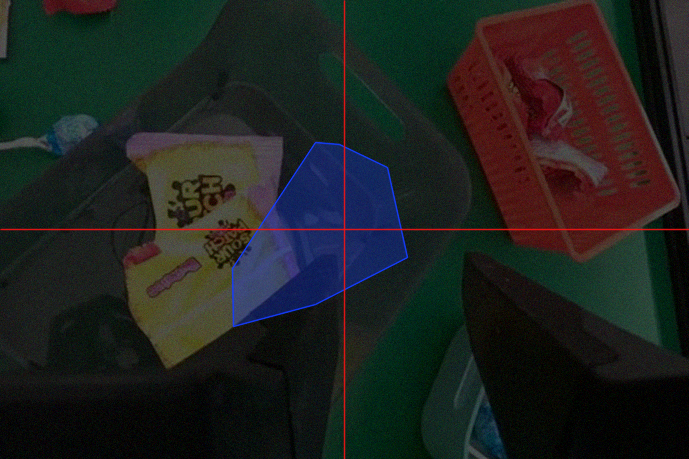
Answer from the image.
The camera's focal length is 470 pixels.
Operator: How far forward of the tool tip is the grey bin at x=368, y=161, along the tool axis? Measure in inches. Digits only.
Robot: 6.1
